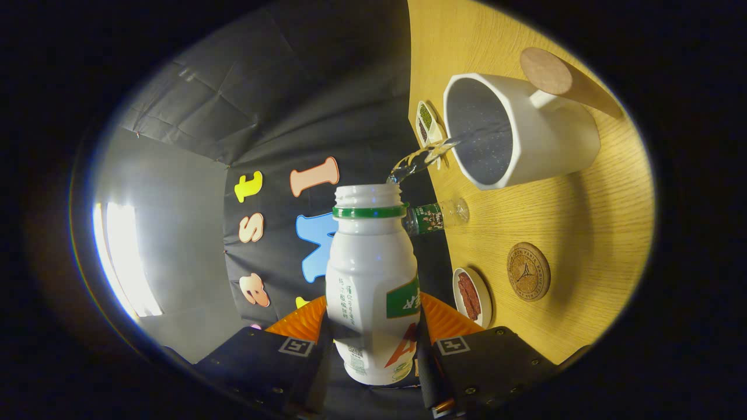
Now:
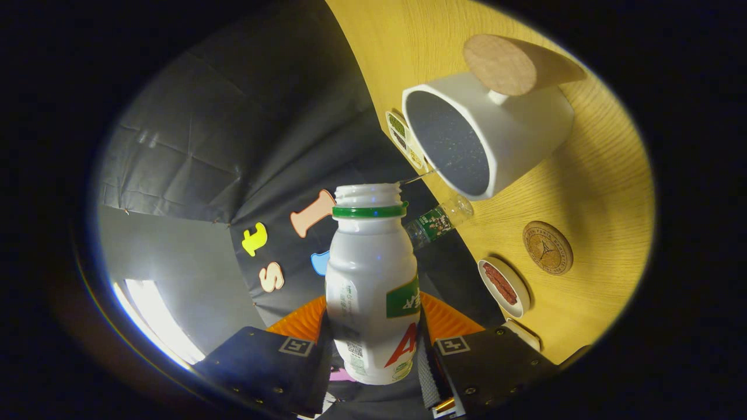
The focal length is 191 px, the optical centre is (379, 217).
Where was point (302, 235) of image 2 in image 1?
[296, 194]
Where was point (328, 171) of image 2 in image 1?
[341, 142]
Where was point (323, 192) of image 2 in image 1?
[330, 159]
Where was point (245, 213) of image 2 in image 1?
[249, 159]
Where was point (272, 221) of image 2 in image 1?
[271, 173]
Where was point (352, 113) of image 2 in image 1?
[384, 95]
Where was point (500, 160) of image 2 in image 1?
[523, 153]
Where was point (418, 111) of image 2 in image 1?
[459, 96]
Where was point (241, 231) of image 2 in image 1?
[238, 175]
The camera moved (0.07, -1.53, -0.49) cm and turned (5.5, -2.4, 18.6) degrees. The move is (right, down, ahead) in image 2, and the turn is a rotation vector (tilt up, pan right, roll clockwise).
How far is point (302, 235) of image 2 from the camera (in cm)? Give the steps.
Match in image 1: (296, 194)
Lens distortion: small
With the camera's turn undone = (296, 194) rotated by (-5.5, 2.4, -18.6) degrees = (305, 238)
Shift in x = 305 - 302 = 3 px, too small to triangulate
Depth by eye ≈ 99.4 cm
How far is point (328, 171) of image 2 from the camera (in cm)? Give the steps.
Match in image 1: (341, 142)
Lens distortion: too large to triangulate
Depth by eye ≈ 101.3 cm
